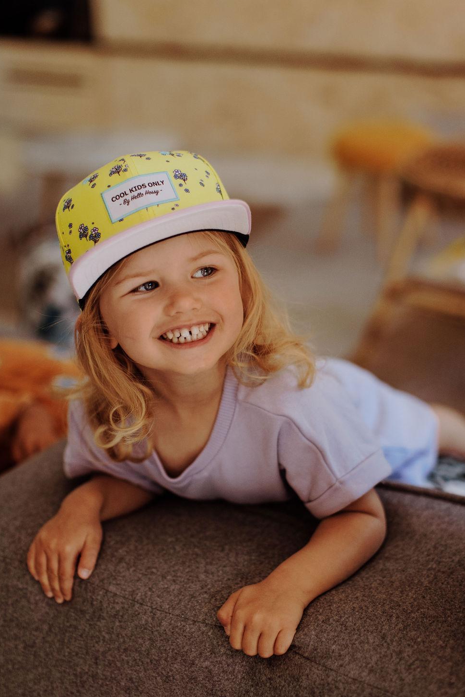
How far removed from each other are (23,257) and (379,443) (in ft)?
5.09

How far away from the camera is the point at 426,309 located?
2.48 meters

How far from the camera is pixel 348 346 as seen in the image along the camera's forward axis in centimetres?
243

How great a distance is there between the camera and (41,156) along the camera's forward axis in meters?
4.54

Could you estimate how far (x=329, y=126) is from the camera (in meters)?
4.08

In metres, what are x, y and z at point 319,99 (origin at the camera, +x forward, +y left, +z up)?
(4.00, -0.52, 1.48)

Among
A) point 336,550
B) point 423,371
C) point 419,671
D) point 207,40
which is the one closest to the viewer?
point 419,671

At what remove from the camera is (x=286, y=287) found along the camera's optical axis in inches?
114

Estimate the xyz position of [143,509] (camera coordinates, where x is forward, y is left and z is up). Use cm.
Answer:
(99, 13, -24)

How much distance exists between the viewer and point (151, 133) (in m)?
4.37

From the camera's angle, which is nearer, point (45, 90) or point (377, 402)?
point (377, 402)

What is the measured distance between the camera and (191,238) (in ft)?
2.67

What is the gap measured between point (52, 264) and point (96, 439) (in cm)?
114

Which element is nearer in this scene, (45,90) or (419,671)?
(419,671)

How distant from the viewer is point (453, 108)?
3839 millimetres

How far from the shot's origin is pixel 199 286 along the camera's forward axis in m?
0.81

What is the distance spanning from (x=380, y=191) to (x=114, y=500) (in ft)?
8.35

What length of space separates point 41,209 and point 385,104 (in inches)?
80.8

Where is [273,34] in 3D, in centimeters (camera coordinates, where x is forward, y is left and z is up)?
(389, -23, 181)

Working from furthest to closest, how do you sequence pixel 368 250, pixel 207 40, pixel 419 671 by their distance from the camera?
pixel 207 40 > pixel 368 250 > pixel 419 671

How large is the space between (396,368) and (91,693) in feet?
4.98

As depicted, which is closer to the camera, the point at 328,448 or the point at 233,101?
the point at 328,448

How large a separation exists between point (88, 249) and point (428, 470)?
753 millimetres
